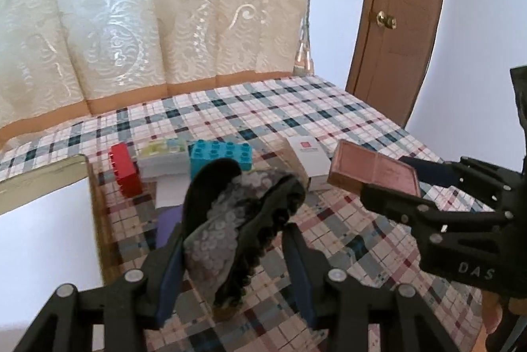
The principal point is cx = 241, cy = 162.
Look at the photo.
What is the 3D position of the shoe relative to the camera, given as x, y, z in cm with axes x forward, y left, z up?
(10.4, 0.0, -1.9)
